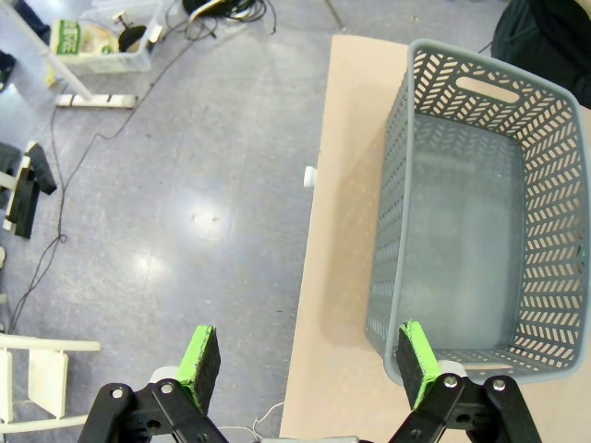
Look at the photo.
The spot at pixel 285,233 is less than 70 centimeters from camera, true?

no

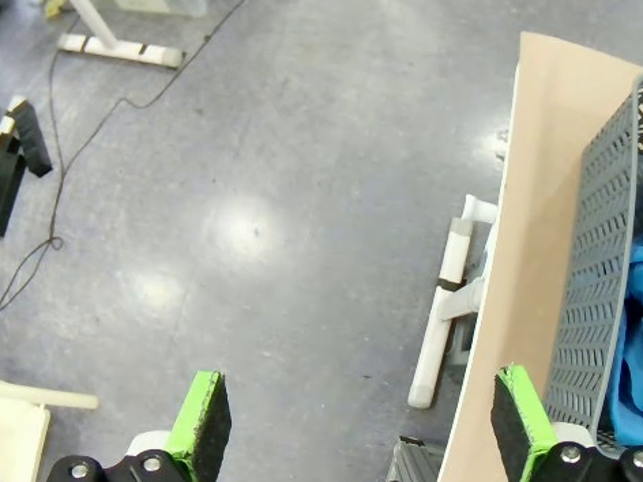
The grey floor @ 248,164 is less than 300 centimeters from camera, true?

yes

